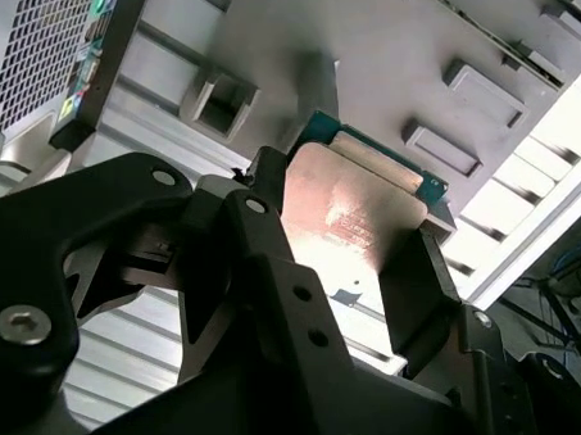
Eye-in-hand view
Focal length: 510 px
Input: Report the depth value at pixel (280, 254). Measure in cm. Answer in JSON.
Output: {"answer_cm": 9.7}
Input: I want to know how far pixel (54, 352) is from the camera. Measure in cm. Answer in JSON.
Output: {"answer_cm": 6.3}
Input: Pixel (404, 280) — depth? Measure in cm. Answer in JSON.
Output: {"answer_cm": 14.3}
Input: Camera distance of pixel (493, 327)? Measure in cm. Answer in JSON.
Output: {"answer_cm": 11.5}
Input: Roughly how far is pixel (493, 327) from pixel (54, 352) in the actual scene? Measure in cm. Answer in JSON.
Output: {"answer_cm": 9.3}
